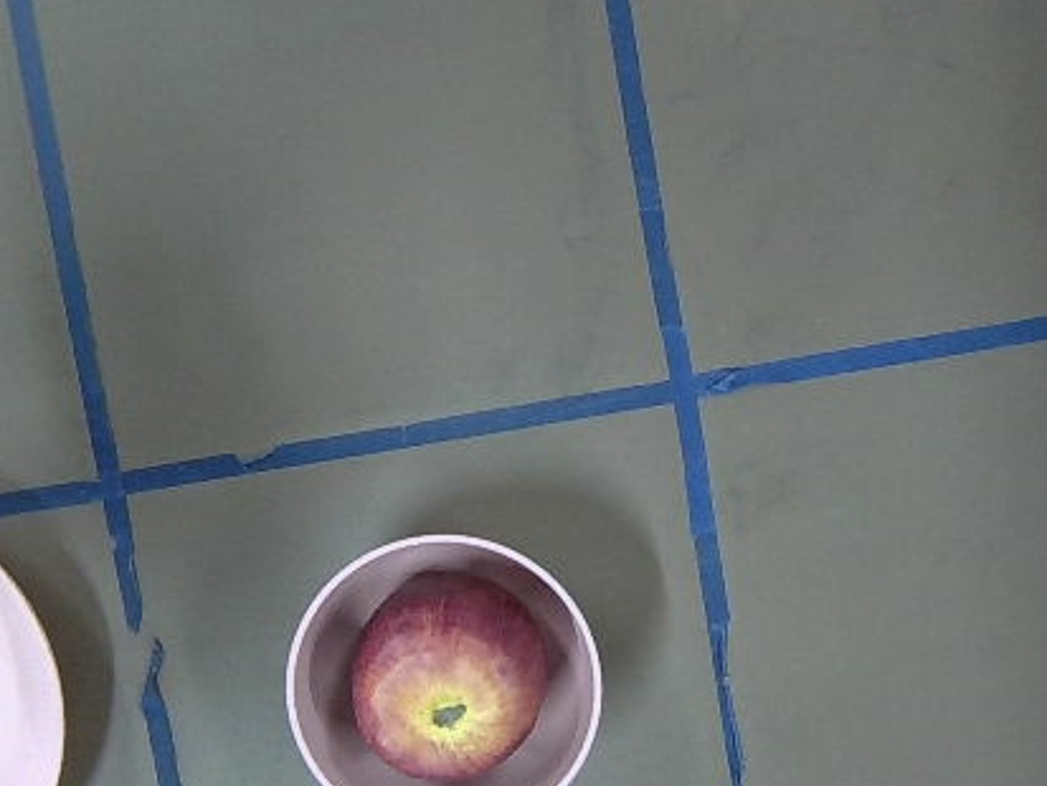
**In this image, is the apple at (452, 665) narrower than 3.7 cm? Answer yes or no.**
No.

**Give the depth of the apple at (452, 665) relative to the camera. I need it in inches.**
That's 17.4 in.

